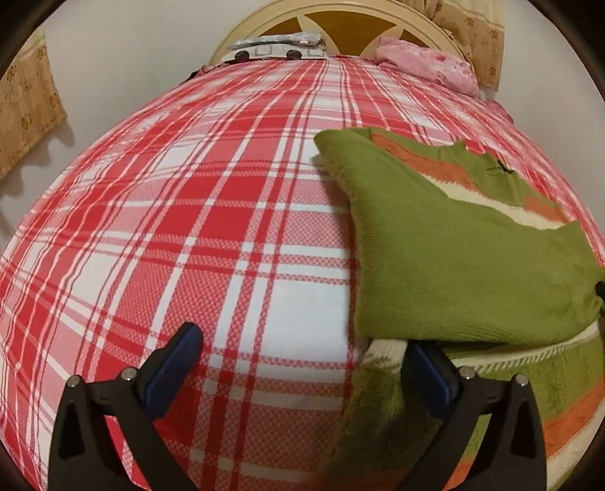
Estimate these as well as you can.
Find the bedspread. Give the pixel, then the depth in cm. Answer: (170,211), 16.3 cm
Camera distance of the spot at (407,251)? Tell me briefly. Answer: That's 9.8 cm.
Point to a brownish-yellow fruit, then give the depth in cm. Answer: I don't see any brownish-yellow fruit in this image.
